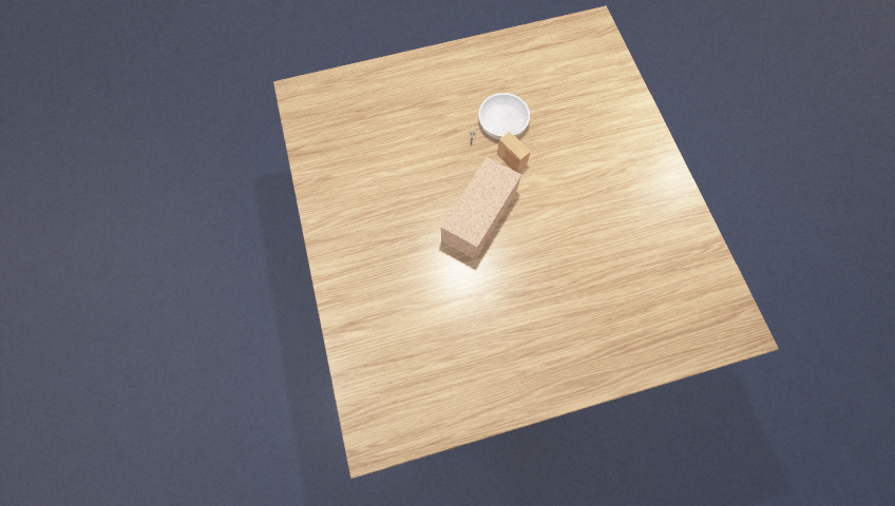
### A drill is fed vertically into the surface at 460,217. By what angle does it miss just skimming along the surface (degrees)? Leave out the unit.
90

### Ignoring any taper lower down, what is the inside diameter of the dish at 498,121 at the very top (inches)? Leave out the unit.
4.9

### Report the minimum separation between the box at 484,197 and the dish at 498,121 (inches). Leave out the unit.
3.9

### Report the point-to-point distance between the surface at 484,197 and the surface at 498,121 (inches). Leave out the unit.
11.1

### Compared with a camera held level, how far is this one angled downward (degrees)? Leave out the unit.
71

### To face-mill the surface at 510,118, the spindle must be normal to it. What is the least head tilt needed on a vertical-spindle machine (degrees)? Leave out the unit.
0

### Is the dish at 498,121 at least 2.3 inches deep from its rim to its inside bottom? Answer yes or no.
No

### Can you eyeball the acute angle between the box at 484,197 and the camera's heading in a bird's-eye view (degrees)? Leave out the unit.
31

